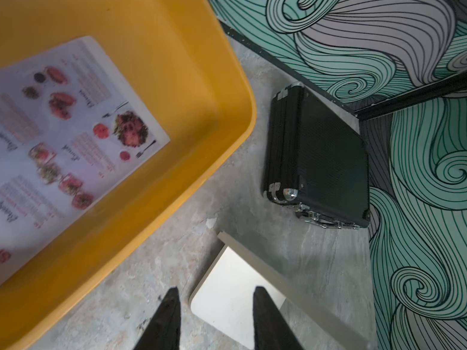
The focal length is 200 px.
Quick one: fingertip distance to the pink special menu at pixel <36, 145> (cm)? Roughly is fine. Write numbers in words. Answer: Twenty-two centimetres.
